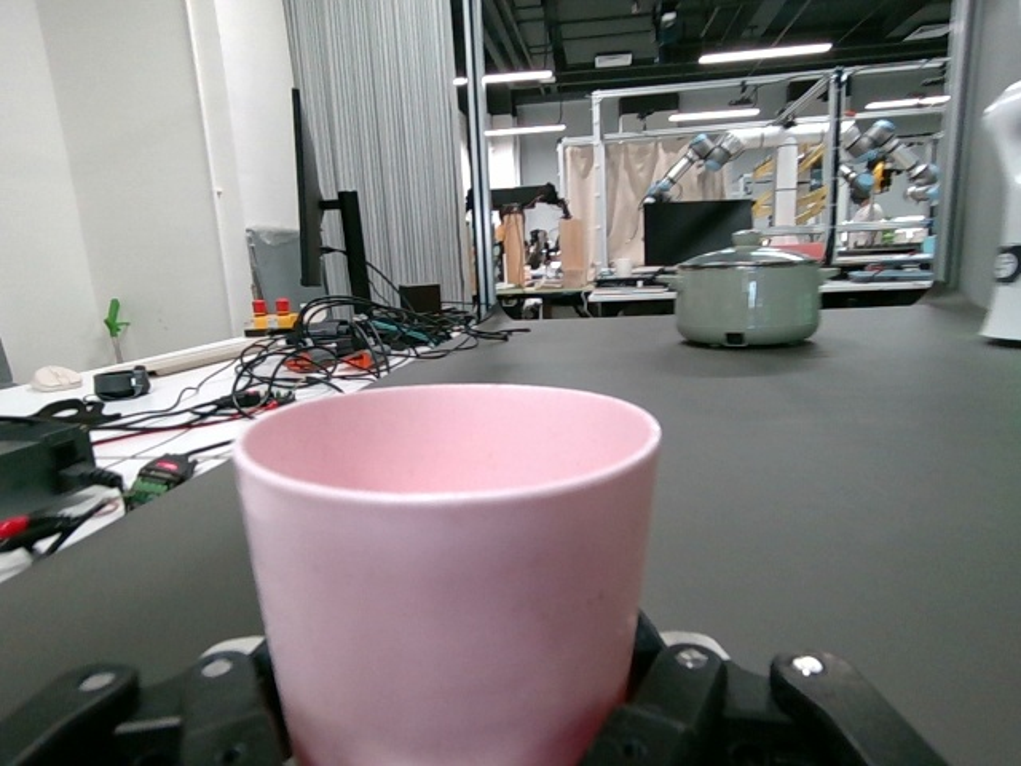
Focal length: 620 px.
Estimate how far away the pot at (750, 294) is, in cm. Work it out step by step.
Real size ≈ 23.4 cm
Edge pixels: (674, 288), (817, 288)
Size in pixels = 817 - 674 = 143 px
Distance from the camera = focal length * real size / size in pixels = 620 * 23.4 / 143 = 101.5 cm
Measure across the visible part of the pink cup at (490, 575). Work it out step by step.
Real size ≈ 5.6 cm
Edge pixels: (256, 575), (640, 575)
Size in pixels = 640 - 256 = 384 px
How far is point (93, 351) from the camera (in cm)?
253.5
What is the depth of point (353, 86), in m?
2.750
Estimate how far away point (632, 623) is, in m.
0.100
